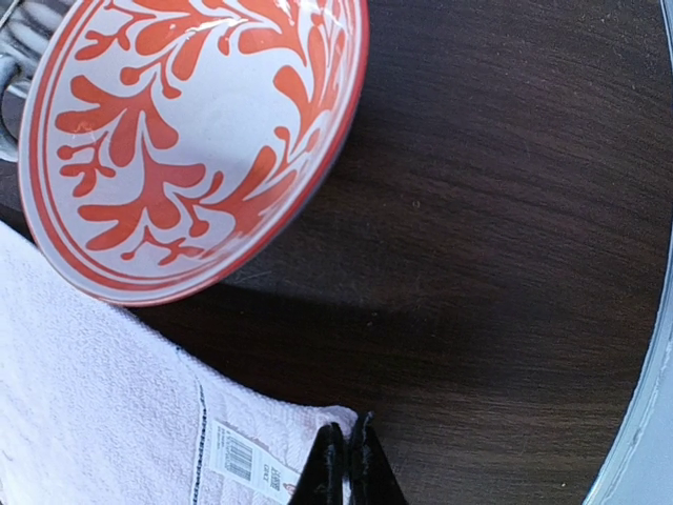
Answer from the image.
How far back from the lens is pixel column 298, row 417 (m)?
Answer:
0.117m.
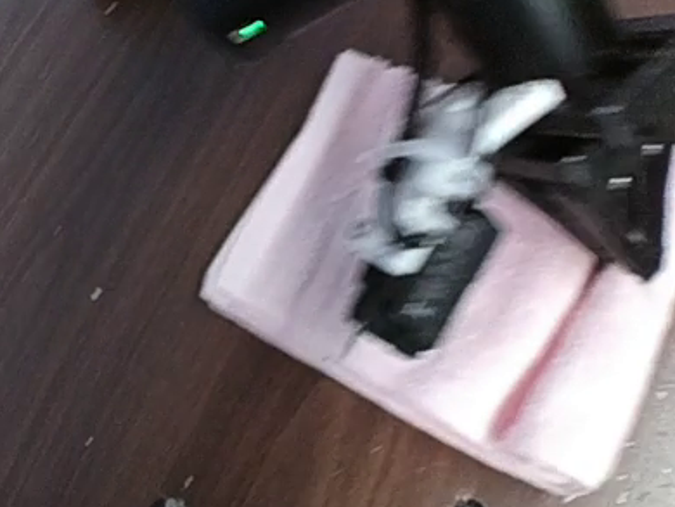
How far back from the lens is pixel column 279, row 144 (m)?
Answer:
0.307m.
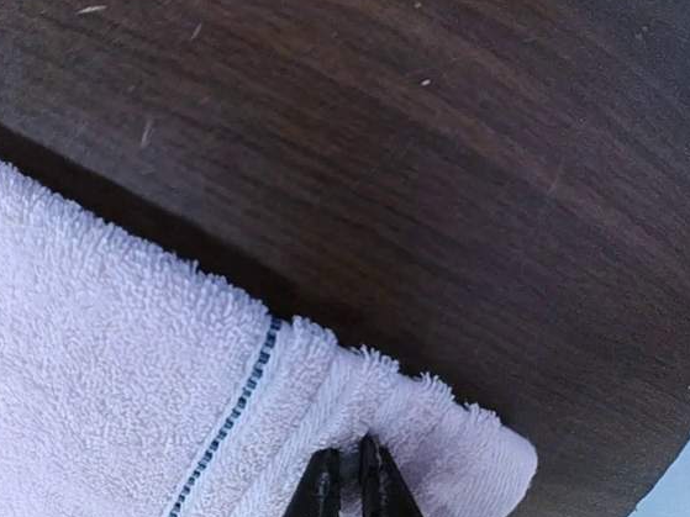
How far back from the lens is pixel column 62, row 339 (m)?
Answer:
0.076m.
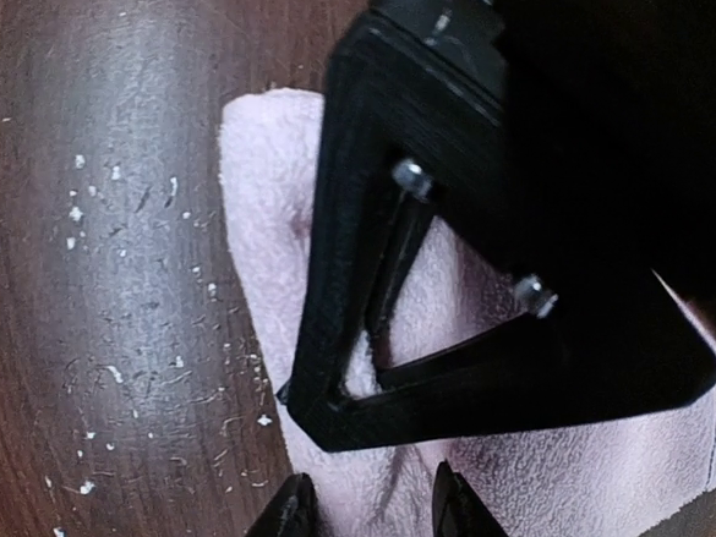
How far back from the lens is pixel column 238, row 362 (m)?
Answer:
0.108m.
